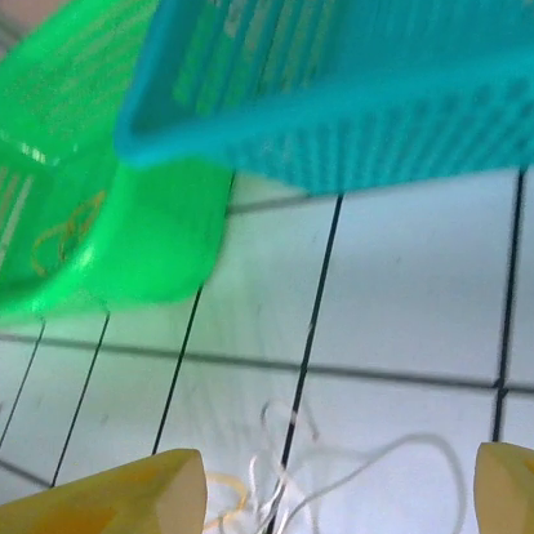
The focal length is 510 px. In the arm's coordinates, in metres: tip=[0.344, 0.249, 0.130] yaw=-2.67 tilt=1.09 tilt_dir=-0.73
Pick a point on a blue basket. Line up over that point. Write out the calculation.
Blue basket: at (284, 72)
Spot straight below the gripper: (529, 516)
Gap right in the picture ≈ -0.077 m
Gap up in the picture ≈ 0.238 m
Picture right, in the arm's axes = (cos(yaw), sin(yaw)) = (cos(-2.67), sin(-2.67)) = (-0.891, -0.454)
Picture up, in the arm's axes = (-sin(yaw), cos(yaw)) = (0.454, -0.891)
Move = gap right · picture right + gap up · picture up = -0.077 · (-0.891, -0.454) + 0.238 · (0.454, -0.891) = (0.177, -0.177) m
Goal = tip + move = (0.344, 0.249) + (0.177, -0.177) = (0.521, 0.072) m
Distance to move = √(0.177² + (-0.177)²) = 0.250 m
Lined up to begin with (within 0.02 m)? 0.250 ≥ 0.02, so no
